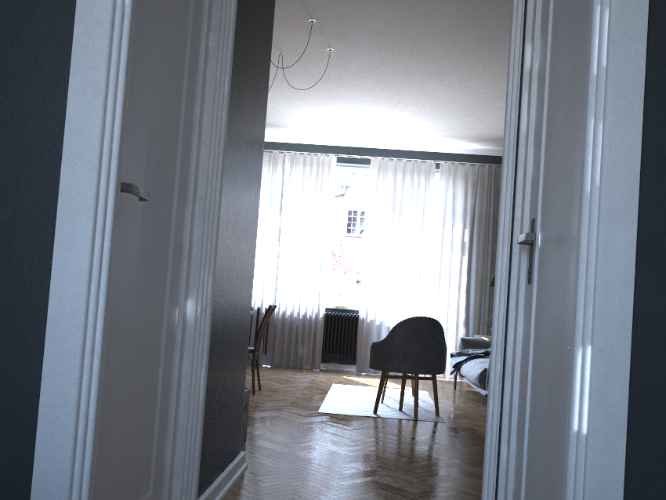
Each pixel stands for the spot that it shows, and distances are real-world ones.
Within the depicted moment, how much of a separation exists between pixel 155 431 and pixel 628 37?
5.58 ft

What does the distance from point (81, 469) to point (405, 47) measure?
16.2 ft

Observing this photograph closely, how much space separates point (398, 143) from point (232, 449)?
6405 mm

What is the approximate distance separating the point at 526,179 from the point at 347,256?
279 inches

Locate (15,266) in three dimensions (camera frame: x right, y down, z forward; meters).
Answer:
(-0.66, 0.04, 1.47)

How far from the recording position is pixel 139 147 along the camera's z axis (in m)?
1.88

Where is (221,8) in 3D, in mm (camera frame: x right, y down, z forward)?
(-385, -835, 2441)

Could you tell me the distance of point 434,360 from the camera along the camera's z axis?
545 cm

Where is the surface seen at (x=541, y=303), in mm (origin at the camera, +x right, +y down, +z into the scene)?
(619, 159, 2039)

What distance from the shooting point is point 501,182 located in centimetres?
238

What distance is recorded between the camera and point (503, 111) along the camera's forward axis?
732 cm

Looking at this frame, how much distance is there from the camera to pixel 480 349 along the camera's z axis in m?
7.21

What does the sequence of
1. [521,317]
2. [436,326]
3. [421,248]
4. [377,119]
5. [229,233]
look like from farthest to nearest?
[421,248] → [377,119] → [436,326] → [229,233] → [521,317]

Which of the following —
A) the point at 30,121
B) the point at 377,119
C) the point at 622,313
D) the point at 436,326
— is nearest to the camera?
the point at 622,313

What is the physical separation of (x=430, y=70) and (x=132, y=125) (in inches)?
190

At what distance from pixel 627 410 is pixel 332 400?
4917 mm

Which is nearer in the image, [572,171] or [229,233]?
[572,171]

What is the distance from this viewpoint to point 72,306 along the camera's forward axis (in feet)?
4.68

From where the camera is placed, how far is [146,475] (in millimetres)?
2105

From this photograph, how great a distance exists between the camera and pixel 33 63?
1504mm

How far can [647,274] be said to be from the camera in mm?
1391

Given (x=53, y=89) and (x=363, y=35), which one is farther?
(x=363, y=35)

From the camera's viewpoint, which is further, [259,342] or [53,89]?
[259,342]
